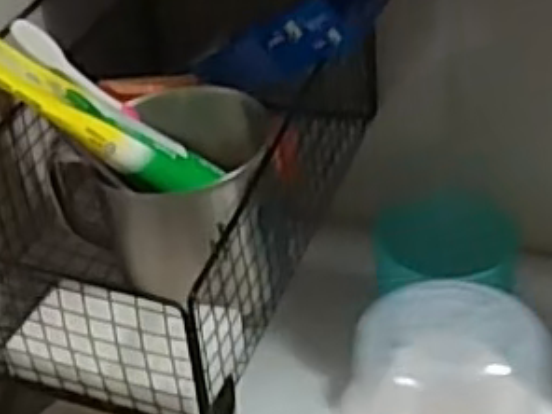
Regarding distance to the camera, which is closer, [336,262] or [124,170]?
[124,170]

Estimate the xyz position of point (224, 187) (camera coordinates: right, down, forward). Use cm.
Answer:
(-2.5, -0.9, 50.6)

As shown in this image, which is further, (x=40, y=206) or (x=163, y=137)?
(x=40, y=206)

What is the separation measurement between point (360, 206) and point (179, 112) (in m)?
0.160

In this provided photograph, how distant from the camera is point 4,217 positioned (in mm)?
554

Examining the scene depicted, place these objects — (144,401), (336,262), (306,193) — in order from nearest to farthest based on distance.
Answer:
1. (144,401)
2. (306,193)
3. (336,262)

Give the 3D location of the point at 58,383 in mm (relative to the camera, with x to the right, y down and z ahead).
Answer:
(-103, 83, 492)

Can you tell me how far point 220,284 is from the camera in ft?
1.630

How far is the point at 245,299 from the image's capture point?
51.2cm

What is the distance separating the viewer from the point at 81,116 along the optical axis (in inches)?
18.56

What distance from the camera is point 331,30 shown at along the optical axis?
53.4 centimetres

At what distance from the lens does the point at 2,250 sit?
555mm

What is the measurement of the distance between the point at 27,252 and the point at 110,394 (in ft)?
0.419

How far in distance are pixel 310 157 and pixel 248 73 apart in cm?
5.8

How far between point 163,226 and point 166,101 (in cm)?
6.6

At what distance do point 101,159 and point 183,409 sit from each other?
12.2 cm

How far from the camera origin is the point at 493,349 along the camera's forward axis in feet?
0.907

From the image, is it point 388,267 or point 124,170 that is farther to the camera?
point 388,267

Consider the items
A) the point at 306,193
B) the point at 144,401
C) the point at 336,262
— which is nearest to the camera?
the point at 144,401

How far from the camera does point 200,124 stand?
0.526 metres

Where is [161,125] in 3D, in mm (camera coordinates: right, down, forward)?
(-58, -41, 530)

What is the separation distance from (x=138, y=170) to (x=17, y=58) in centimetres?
7.8

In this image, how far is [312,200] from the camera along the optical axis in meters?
0.576
